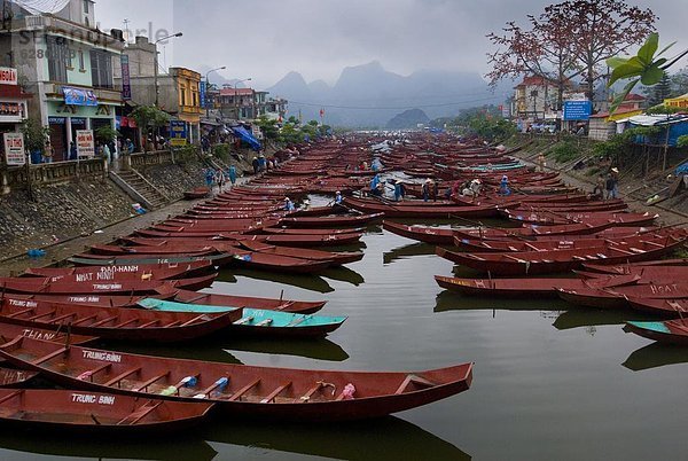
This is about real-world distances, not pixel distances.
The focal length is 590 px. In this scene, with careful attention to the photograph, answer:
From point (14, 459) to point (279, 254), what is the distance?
11.3m

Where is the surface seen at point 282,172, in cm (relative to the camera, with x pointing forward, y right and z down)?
(4691, -489, -461)

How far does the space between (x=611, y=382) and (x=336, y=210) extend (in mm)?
18579

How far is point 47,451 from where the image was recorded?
8.87 metres

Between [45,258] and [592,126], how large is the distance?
38172 millimetres

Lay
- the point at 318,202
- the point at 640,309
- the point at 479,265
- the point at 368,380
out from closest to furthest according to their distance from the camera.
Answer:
the point at 368,380, the point at 640,309, the point at 479,265, the point at 318,202

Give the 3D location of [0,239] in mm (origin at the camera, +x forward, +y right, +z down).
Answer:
(18484, -10785, 270)

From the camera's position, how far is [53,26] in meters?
26.7

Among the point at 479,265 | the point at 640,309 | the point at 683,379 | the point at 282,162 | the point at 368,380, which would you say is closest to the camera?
the point at 368,380

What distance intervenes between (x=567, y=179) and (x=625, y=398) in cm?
3155

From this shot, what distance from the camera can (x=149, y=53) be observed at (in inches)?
1742

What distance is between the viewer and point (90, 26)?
31.3m

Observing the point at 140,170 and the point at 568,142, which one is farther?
the point at 568,142

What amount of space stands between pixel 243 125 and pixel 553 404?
175 feet

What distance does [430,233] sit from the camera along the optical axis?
70.0 feet

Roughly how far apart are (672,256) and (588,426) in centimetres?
1111

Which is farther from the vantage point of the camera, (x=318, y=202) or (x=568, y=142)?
(x=568, y=142)

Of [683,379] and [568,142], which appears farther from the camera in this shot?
[568,142]

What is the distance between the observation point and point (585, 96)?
54.7 meters

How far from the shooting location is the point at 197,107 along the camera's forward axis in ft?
148

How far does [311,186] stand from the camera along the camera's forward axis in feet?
127

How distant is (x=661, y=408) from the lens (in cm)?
1009

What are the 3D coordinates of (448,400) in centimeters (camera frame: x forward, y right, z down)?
(1030, 184, 298)
